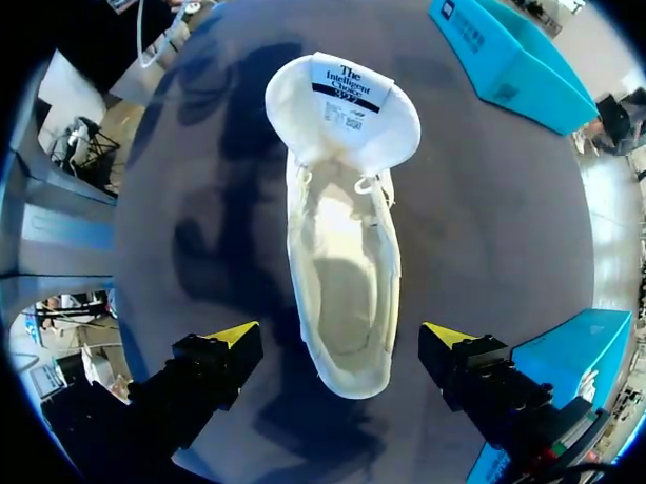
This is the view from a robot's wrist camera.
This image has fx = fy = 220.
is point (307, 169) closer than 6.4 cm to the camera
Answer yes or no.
no

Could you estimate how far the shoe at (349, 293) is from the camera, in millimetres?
221 mm

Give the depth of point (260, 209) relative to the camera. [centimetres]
24.7 cm

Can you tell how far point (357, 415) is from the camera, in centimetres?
21.4 cm

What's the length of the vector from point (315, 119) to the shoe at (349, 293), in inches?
6.5 in

